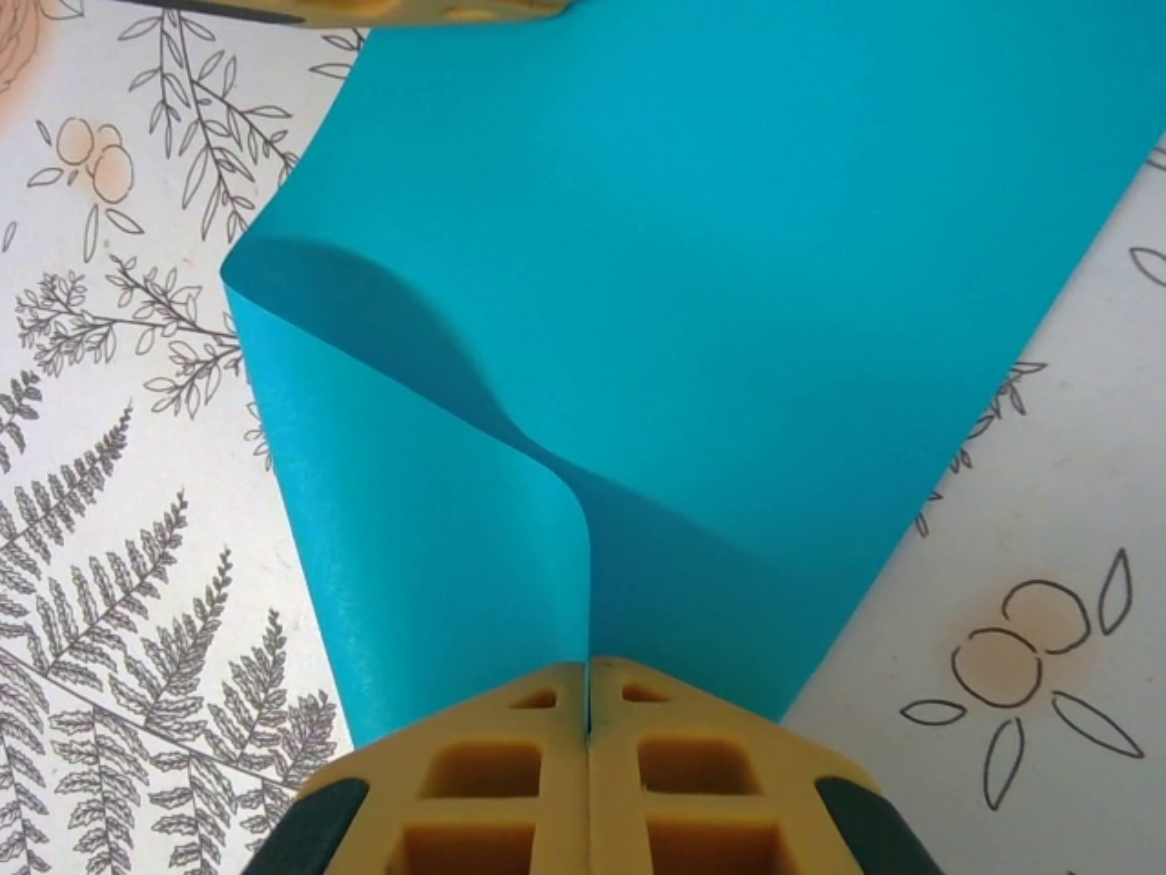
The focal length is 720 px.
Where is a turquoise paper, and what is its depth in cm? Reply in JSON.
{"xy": [633, 301], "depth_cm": 9.2}
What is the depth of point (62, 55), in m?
0.123
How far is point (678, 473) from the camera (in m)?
0.091
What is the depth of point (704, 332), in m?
0.090
